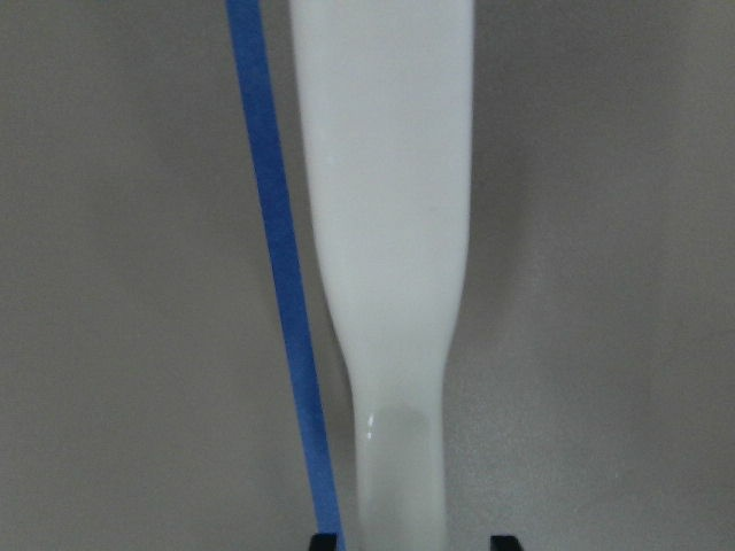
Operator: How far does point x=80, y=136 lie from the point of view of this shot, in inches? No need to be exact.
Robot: 7 inches
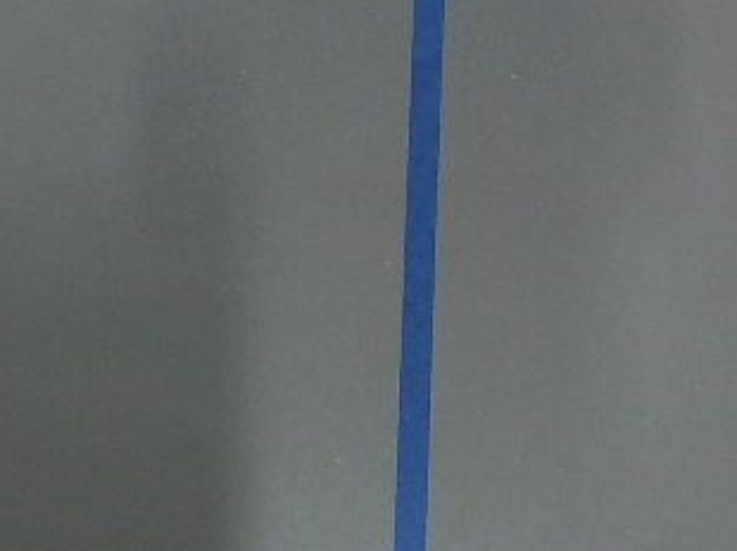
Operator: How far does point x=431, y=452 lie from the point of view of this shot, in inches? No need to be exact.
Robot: 14 inches
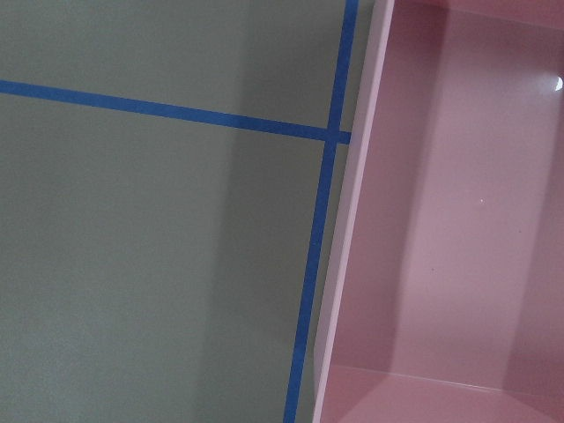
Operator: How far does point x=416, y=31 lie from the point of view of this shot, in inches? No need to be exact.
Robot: 13 inches
